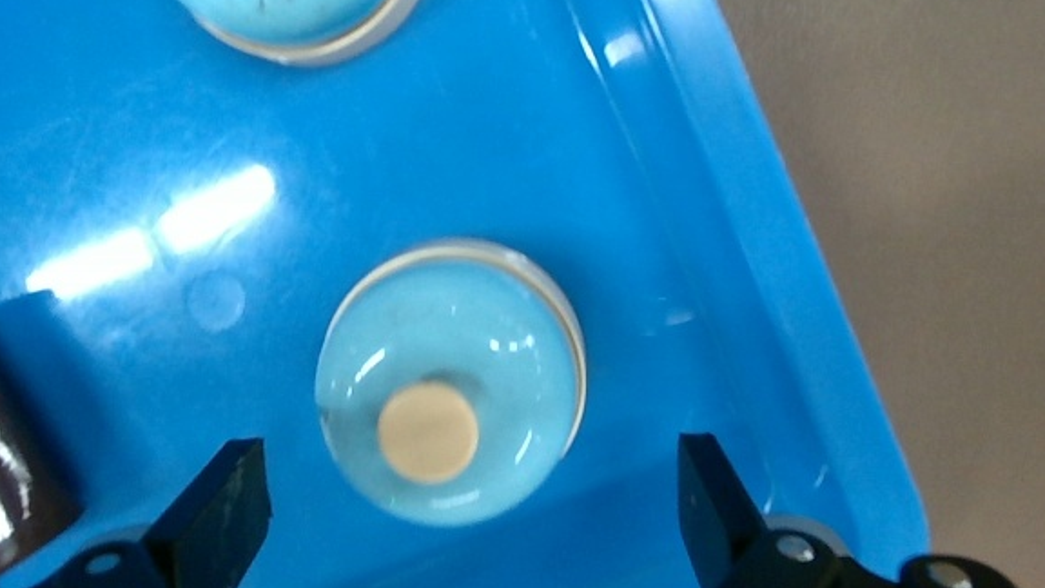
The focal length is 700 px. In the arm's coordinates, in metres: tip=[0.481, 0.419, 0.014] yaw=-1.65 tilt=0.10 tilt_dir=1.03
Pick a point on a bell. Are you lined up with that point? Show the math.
Bell: at (450, 383)
Going straight down, the gripper lands at: (471, 449)
Offset right in the picture ≈ 0.000 m
Offset up in the picture ≈ 0.023 m
Picture right, in the arm's axes = (cos(yaw), sin(yaw)) = (cos(-1.65), sin(-1.65)) = (-0.079, -0.997)
Picture up, in the arm's axes = (-sin(yaw), cos(yaw)) = (0.997, -0.079)
Move = offset right × picture right + offset up × picture up = 0.000 × (-0.079, -0.997) + 0.023 × (0.997, -0.079) = (0.023, -0.002) m
Goal = tip + move = (0.481, 0.419) + (0.023, -0.002) = (0.504, 0.417) m
Length of the move = √(0.023² + (-0.002)²) = 0.023 m
Lined up (within 0.02 m)? 0.023 ≥ 0.02, so no
